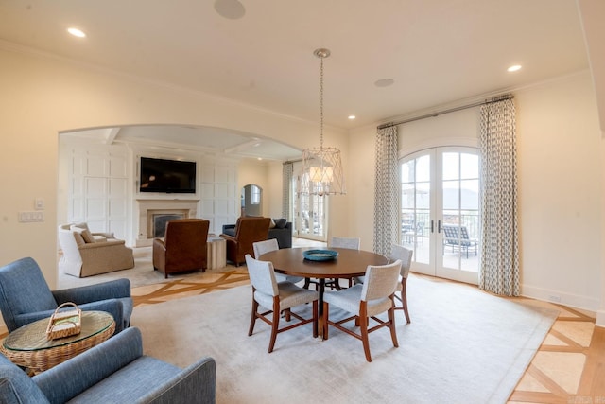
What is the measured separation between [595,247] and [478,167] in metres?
1.68

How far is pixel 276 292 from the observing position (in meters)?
2.49

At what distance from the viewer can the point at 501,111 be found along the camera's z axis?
13.1ft

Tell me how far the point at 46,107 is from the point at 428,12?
13.4ft

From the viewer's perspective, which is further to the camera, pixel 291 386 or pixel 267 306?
pixel 267 306

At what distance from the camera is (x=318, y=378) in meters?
2.12

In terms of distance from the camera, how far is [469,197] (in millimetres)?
4488

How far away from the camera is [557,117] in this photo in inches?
143

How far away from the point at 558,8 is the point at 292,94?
9.76 ft

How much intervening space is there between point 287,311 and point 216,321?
83cm

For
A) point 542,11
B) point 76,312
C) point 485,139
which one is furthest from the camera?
point 485,139

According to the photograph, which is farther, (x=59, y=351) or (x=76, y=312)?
(x=76, y=312)

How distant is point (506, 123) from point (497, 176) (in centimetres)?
77

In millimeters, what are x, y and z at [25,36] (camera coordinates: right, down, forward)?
(-2808, -1674, 2762)

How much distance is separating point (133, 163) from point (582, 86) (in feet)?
30.4

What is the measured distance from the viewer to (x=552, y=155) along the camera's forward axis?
12.1ft

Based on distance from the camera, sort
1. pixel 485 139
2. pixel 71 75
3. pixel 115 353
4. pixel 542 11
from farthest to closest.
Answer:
pixel 485 139 → pixel 71 75 → pixel 542 11 → pixel 115 353

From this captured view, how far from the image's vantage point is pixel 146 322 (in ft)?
10.1

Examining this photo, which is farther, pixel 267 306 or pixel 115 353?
pixel 267 306

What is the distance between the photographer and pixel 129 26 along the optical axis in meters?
2.59

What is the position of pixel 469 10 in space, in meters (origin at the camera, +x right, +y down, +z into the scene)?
(1.44, -1.65, 2.36)

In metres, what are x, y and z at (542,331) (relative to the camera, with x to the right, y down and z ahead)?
(2.52, 1.36, 2.87)

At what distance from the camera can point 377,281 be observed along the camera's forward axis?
2.33 m
